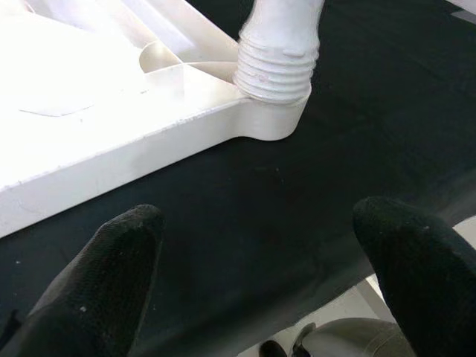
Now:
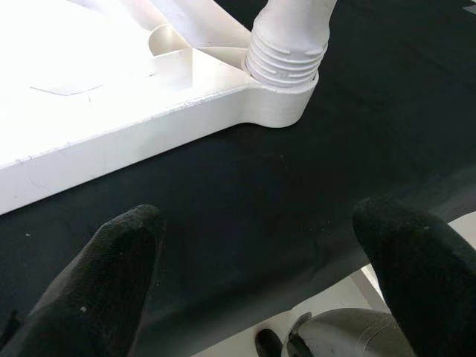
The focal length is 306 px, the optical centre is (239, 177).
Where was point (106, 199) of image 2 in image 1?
[100, 221]
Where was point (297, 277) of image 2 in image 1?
[299, 293]
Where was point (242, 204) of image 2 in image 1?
[239, 220]
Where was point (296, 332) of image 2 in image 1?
[300, 344]
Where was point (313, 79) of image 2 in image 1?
[306, 89]
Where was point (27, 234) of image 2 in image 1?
[18, 262]
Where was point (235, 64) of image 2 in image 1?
[226, 78]
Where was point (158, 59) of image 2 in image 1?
[149, 76]
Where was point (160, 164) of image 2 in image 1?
[154, 183]
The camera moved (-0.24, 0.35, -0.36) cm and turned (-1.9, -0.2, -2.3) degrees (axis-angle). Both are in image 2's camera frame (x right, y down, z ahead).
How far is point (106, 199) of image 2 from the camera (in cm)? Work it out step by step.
In image 1: (100, 221)
Lens distortion: small
Corrected for the turn = (100, 221) rotated by (1.9, 0.2, 2.3) degrees = (100, 205)
Disparity in x = 100 - 106 = -6 px, too small to triangulate
Estimated depth ~ 19.1 cm
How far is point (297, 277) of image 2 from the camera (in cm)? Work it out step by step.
In image 1: (299, 293)
Lens distortion: small
Corrected for the turn = (299, 293) rotated by (1.9, 0.2, 2.3) degrees = (295, 284)
Disparity in y = 284 - 277 = 7 px, too small to triangulate
Estimated depth ~ 20.0 cm
